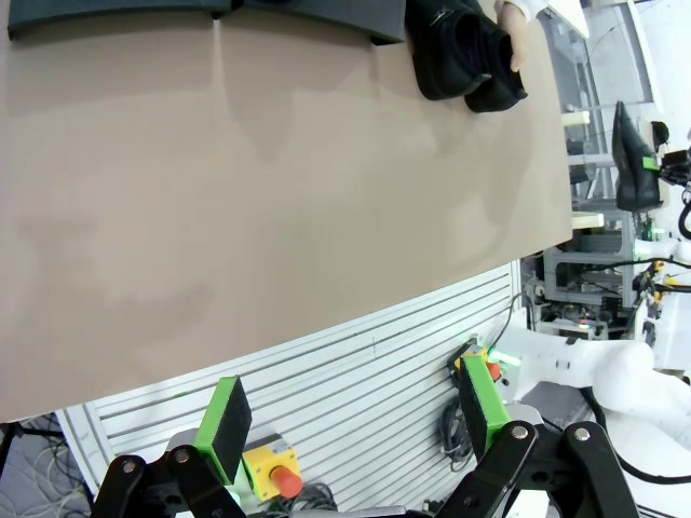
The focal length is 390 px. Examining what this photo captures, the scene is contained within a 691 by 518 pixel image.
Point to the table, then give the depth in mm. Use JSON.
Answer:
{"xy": [270, 194], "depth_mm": 411}

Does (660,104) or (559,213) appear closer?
(559,213)

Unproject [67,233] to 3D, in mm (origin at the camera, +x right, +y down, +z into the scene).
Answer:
(-251, -28, 288)

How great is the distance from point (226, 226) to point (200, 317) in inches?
3.79

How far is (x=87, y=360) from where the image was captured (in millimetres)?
303

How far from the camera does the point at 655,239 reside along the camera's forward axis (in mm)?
2212

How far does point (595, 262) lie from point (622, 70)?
2.381 metres

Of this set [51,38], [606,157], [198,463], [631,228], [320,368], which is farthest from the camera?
[606,157]

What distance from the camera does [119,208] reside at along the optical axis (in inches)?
12.51

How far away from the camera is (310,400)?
62.2 cm

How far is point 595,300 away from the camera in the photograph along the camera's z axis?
7.591 ft

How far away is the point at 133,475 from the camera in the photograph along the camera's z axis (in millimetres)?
85

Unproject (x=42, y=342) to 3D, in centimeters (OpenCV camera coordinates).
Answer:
(-27.7, 7.0, 27.5)

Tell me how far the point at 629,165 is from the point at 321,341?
70.5 centimetres

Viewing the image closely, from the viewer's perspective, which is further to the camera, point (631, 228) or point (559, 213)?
point (631, 228)

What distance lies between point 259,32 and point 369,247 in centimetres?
29.7

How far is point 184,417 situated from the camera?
1.626ft

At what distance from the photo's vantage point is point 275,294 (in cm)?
42.2
